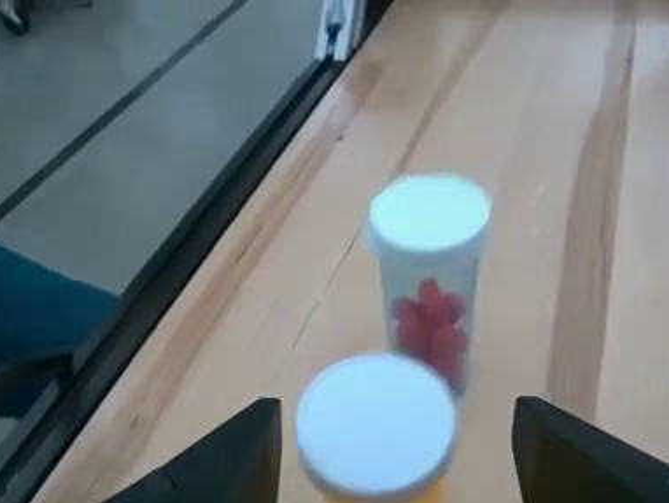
With y measured upward from the image's bottom edge, which of the yellow-pill bottle near (375, 474) or the red-pill bottle near (429, 279) comes first when sorting by y ascending?
(A) the yellow-pill bottle
(B) the red-pill bottle
A
If you convert top-origin pixel y to y-up coordinates using y' = height - y, which has the smaller y', the yellow-pill bottle near (375, 474) or the red-pill bottle near (429, 279)?
(A) the red-pill bottle
(B) the yellow-pill bottle
B
